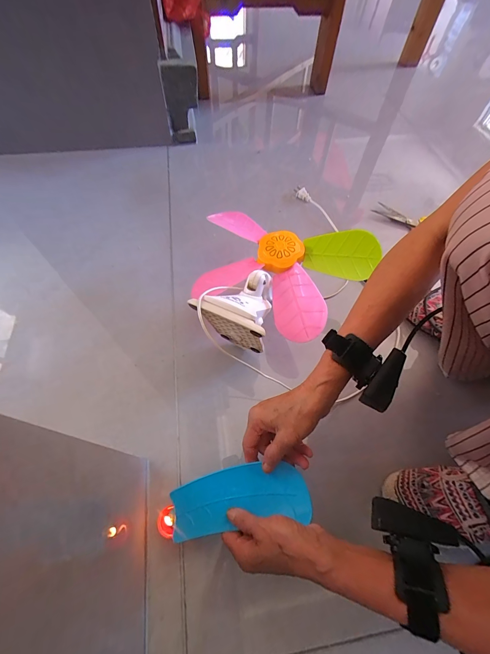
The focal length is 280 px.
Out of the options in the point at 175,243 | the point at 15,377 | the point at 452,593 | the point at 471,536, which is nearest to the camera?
the point at 452,593

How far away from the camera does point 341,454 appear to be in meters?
0.418

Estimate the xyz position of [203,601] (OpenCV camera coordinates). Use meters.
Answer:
(-0.047, 0.313, 0.319)

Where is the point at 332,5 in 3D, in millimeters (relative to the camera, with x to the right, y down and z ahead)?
(242, -892, 777)

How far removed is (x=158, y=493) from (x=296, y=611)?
0.679 ft

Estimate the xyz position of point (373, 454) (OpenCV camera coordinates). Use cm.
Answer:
(19.1, 18.9, 41.6)

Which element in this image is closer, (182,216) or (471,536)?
(471,536)

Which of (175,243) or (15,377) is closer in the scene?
(15,377)

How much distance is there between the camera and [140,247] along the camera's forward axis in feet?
1.973

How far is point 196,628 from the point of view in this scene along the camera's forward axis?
0.308 m

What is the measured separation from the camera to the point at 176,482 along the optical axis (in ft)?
1.232

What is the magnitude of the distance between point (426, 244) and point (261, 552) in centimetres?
34.9

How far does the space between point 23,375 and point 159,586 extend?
0.354m

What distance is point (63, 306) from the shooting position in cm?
52.4

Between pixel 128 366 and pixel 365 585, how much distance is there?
0.399 meters

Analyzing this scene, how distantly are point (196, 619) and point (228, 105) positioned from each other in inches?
59.31

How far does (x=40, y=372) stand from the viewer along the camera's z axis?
44.4cm

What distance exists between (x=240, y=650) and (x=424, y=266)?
0.453 metres

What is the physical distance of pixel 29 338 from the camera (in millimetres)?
477

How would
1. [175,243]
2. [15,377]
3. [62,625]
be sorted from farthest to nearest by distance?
[175,243] → [15,377] → [62,625]

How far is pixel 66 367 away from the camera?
45.5 centimetres

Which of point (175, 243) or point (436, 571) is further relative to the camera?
point (175, 243)

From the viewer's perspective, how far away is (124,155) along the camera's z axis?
0.726 metres
